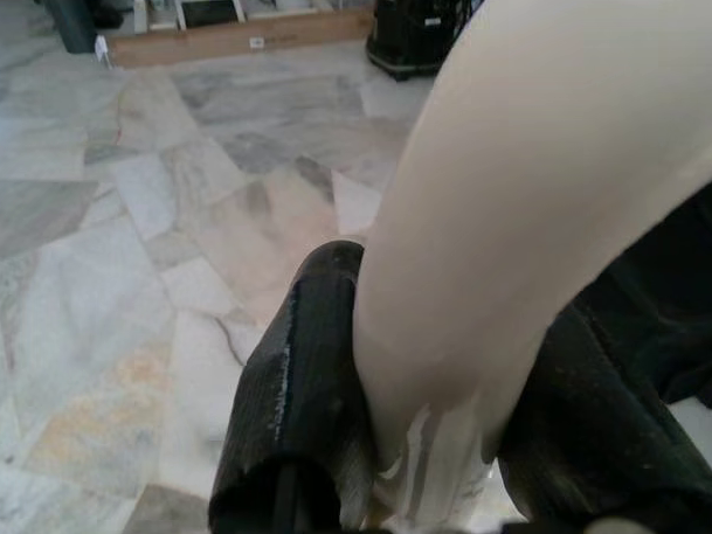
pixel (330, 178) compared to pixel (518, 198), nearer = pixel (518, 198)
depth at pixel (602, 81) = 7 cm
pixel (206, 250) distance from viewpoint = 109 cm
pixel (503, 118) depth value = 8 cm
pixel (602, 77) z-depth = 7 cm
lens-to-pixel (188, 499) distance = 74 cm
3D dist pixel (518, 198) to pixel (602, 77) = 2 cm
